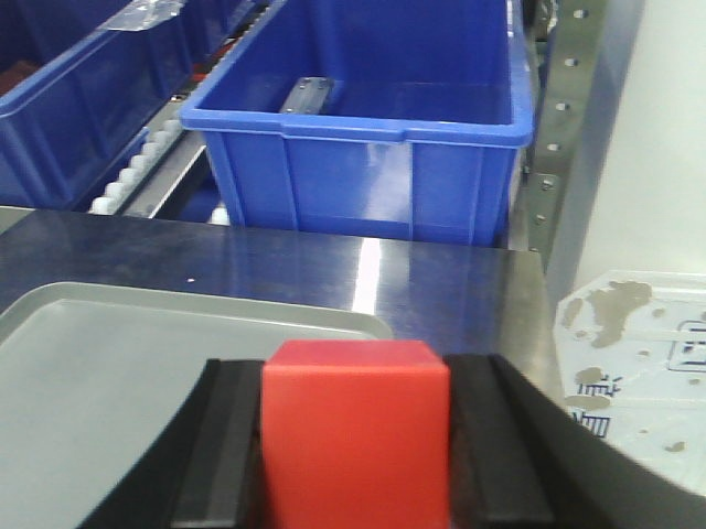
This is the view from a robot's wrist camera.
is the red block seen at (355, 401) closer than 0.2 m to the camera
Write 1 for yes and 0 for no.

1

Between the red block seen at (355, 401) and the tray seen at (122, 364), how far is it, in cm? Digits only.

41.1

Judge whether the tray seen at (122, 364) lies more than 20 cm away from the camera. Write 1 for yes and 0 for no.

1

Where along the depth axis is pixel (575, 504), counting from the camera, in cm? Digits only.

7.0

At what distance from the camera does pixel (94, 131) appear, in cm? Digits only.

73.7

